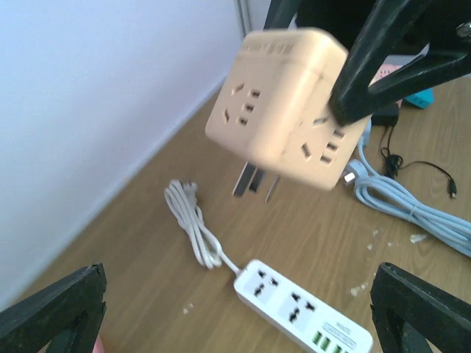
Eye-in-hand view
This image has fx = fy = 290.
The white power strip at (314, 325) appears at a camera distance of 12 in.
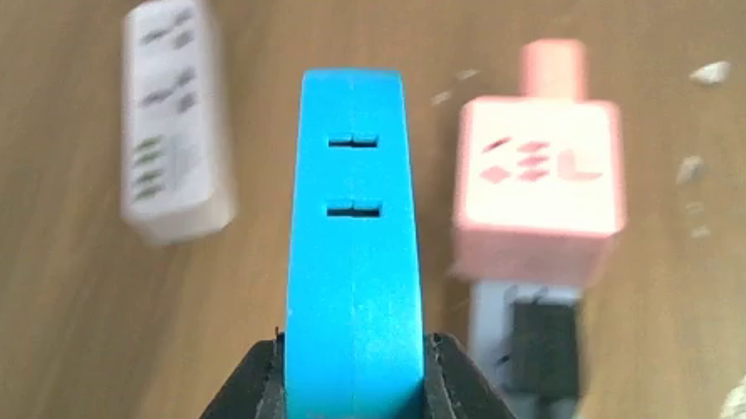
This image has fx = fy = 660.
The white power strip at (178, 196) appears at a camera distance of 14 in.
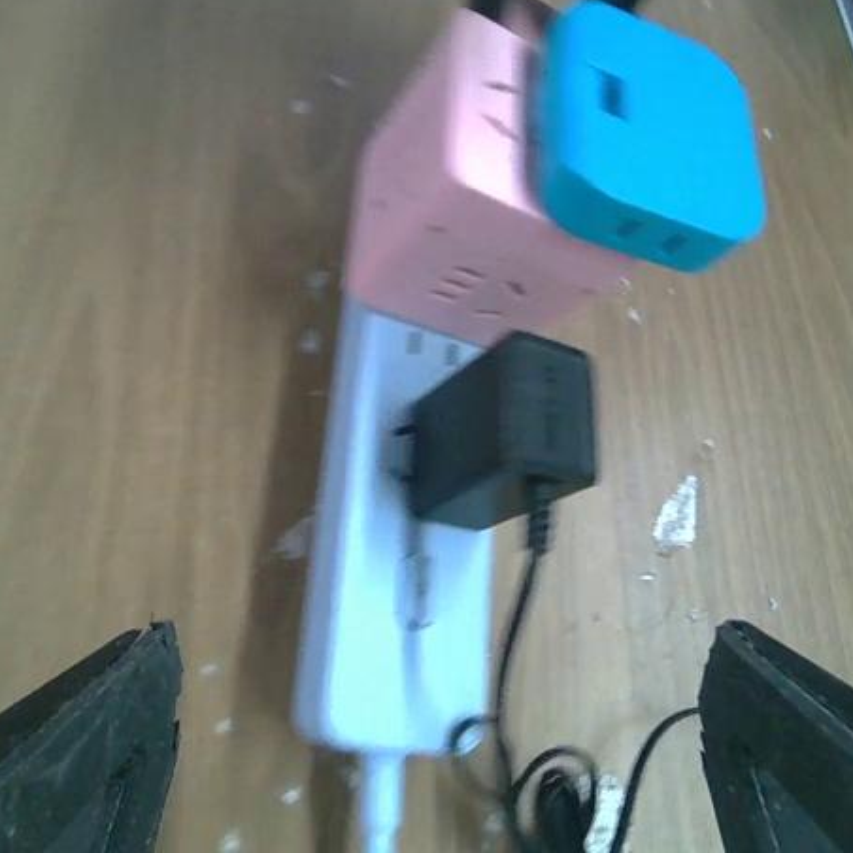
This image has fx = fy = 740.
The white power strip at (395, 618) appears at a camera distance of 7 in.
